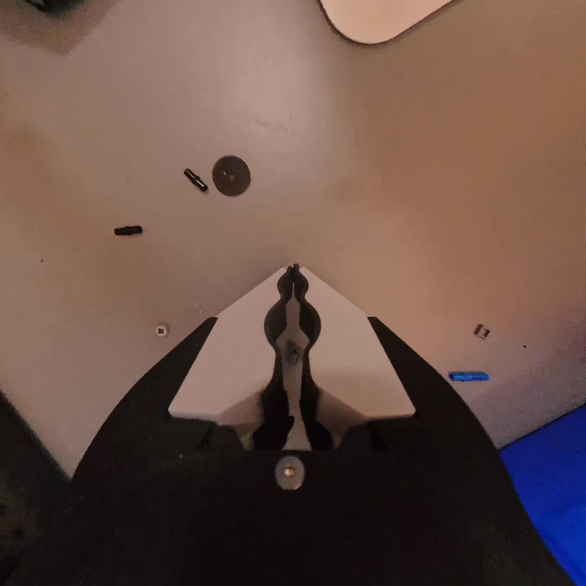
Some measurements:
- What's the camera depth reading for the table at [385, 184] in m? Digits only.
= 0.167
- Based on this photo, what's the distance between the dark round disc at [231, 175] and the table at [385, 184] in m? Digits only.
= 0.100
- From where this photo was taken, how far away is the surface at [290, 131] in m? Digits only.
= 0.164
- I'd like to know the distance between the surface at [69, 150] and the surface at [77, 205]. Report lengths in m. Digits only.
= 0.034
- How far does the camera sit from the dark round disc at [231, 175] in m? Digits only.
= 0.168
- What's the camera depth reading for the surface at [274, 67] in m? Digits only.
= 0.158
